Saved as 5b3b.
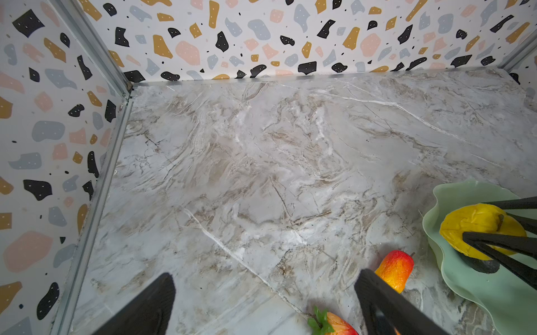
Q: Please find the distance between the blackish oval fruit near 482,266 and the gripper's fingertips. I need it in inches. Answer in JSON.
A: {"answer_in": 16.2}
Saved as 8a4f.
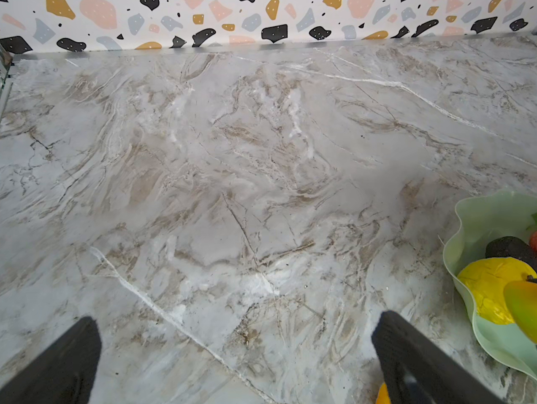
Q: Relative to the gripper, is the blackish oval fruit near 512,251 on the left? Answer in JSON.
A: {"answer": false}
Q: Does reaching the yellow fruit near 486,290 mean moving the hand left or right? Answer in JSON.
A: {"answer": "right"}
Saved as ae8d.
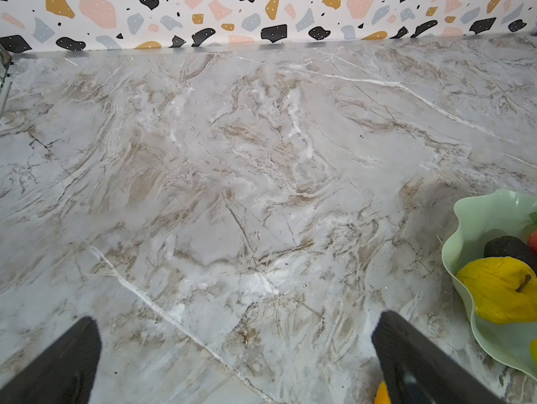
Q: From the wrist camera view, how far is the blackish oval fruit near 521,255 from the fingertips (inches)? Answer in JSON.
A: {"answer_in": 16.3}
